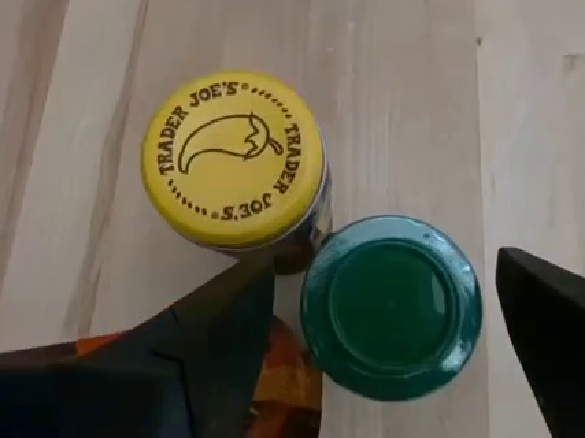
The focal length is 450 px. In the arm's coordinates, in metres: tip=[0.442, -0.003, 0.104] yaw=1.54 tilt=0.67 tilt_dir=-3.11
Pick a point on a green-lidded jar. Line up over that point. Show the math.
Green-lidded jar: pixel (389, 304)
Spot straight below the gripper: (383, 269)
Gap right in the image ≈ 0.001 m
Gap up in the image ≈ -0.009 m
Image right, in the arm's axes = (cos(yaw), sin(yaw)) = (cos(1.54), sin(1.54)) = (0.031, 1.000)
Image up, in the arm's axes = (-sin(yaw), cos(yaw)) = (-1.000, 0.031)
Move = gap right · image right + gap up · image up = 0.001 · (0.031, 1.000) + (-0.009) · (-1.000, 0.031) = (0.009, 0.001) m
New position = tip + move = (0.442, -0.003) + (0.009, 0.001) = (0.451, -0.002) m
Distance to move = √(0.009² + 0.001²) = 0.009 m
Lined up already (within 0.02 m)? 0.009 < 0.02, so yes
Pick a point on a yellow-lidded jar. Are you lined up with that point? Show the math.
Yellow-lidded jar: pixel (230, 158)
Spot straight below the gripper: (383, 269)
Gap right in the image ≈ -0.039 m
Gap up in the image ≈ 0.028 m
Image right, in the arm's axes = (cos(yaw), sin(yaw)) = (cos(1.54), sin(1.54)) = (0.031, 1.000)
Image up, in the arm's axes = (-sin(yaw), cos(yaw)) = (-1.000, 0.031)
Move = gap right · image right + gap up · image up = -0.039 · (0.031, 1.000) + 0.028 · (-1.000, 0.031) = (-0.029, -0.038) m
New position = tip + move = (0.442, -0.003) + (-0.029, -0.038) = (0.413, -0.041) m
Distance to move = √((-0.029)² + (-0.038)²) = 0.048 m
Lined up (within 0.02 m)? 0.048 ≥ 0.02, so no
